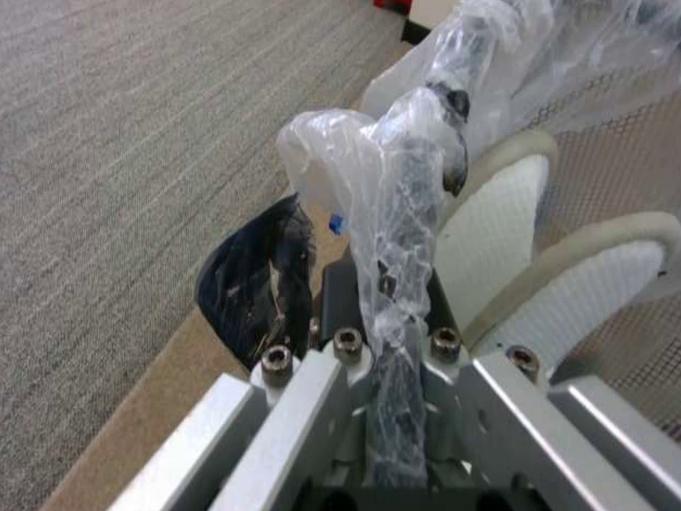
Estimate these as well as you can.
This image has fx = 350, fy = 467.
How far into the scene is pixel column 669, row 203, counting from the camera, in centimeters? 15.5 cm
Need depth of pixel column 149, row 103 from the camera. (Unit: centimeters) 72.4 cm
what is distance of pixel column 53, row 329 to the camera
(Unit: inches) 17.4 in
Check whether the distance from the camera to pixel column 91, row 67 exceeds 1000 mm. No
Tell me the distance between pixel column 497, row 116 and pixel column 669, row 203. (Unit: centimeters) 9.6 cm
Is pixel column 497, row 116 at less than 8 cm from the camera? No
